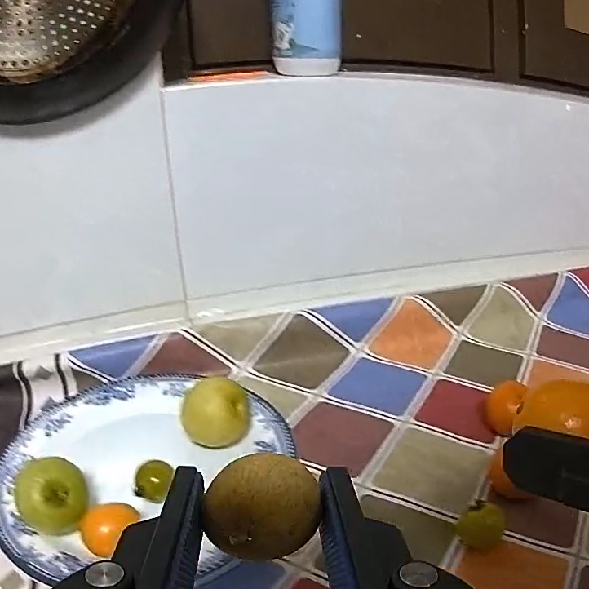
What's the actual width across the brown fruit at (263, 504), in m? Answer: ~0.027m
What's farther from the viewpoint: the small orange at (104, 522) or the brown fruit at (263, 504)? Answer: the small orange
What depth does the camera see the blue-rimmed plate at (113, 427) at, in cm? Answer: ~38.5cm
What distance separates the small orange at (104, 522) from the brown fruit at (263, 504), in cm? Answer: ~19.6cm
